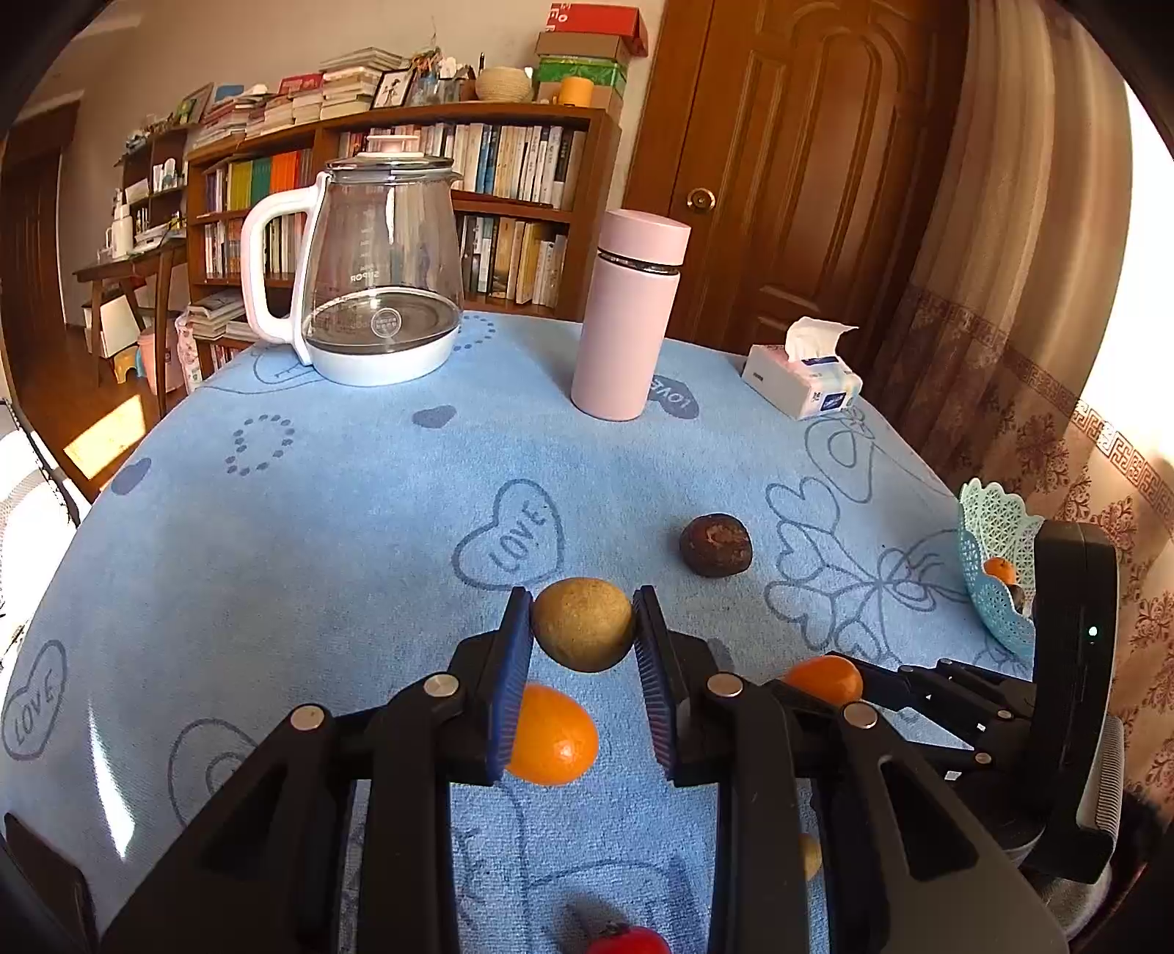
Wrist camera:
**Question:** If the pink flask were moved to exactly where the dull tan round fruit at pixel [580, 617] is, would it look smaller in the photo?
**Answer:** no

**Question:** A caption banner slides in from one edge of the photo. From which edge, bottom or top, must it come to cover the pink flask before the dull tan round fruit at pixel [580, 617]?
**Answer:** top

**Question:** If the orange at pixel [556, 743] and the pink flask were slid sideways until both sat on one line of sight from the camera, which would block the view of the other, the pink flask or the orange at pixel [556, 743]?
**Answer:** the orange

